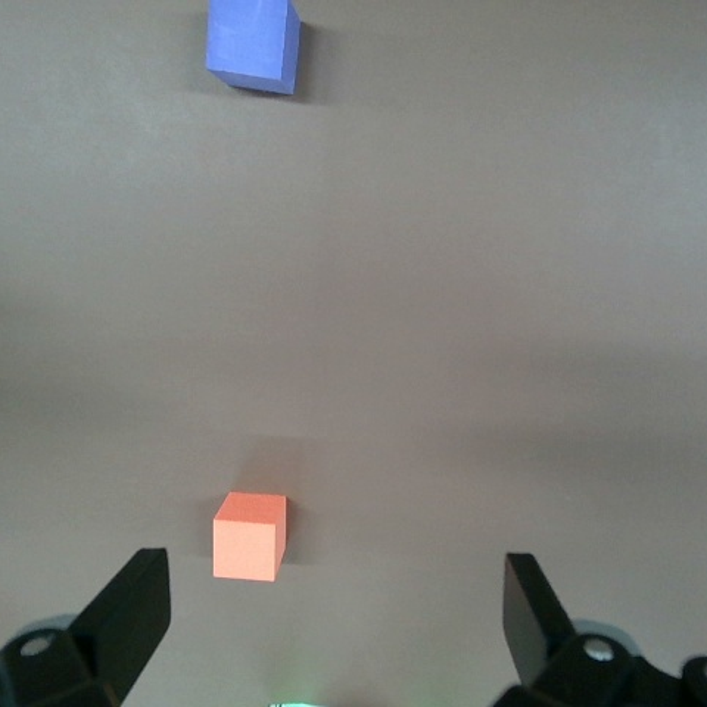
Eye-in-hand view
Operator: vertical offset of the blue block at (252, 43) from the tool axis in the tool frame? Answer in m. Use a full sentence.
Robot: The up/down offset of the blue block at (252, 43) from the tool axis, in the gripper frame, is 0.266 m up.
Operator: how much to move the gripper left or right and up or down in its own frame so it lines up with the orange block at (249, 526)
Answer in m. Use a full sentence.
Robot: The sideways and vertical offset from the gripper's axis to the orange block at (249, 526) is 0.110 m to the left and 0.147 m down.
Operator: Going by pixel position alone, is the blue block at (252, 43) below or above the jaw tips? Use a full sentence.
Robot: The blue block at (252, 43) appears above the jaw tips in the picture.
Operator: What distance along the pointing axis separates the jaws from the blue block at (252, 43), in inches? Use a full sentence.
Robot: The forward distance from the fingertips along the approach axis to the blue block at (252, 43) is 12.0 in.
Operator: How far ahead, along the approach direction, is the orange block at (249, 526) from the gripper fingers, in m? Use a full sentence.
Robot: Counting only the direction the gripper points, the orange block at (249, 526) is ahead of the jaw tips by 0.367 m.
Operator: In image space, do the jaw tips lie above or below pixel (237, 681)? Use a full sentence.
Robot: The jaw tips appear above pixel (237, 681) in the picture.
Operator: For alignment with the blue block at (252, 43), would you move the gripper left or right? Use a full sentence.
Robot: With the gripper as reference, the blue block at (252, 43) sits to the left.
